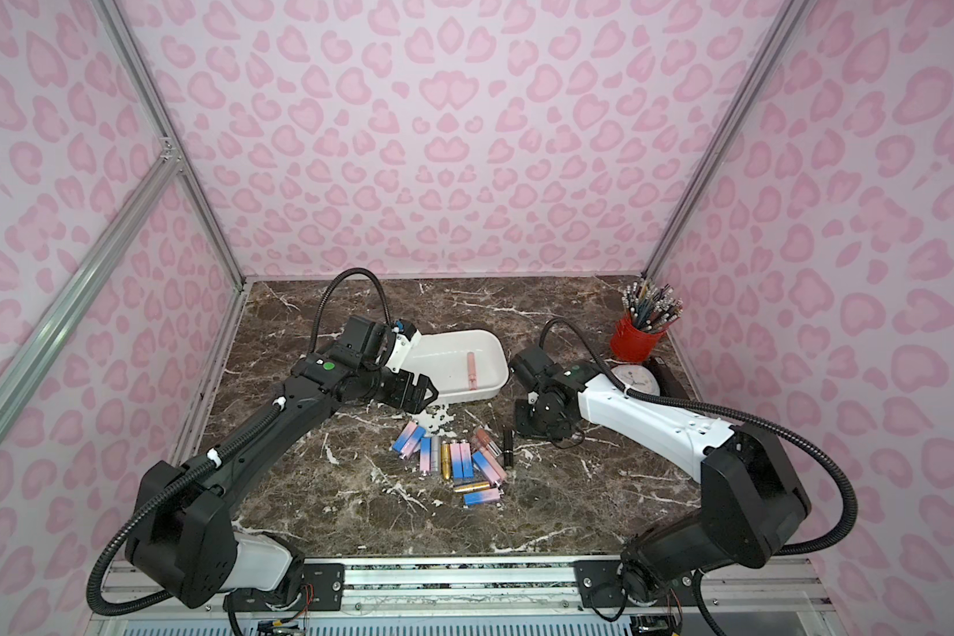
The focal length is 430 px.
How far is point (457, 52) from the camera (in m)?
0.843
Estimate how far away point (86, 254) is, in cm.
73.1
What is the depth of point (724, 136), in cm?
93.2
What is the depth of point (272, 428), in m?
0.500
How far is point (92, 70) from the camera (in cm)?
74.7
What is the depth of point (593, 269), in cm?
127.6
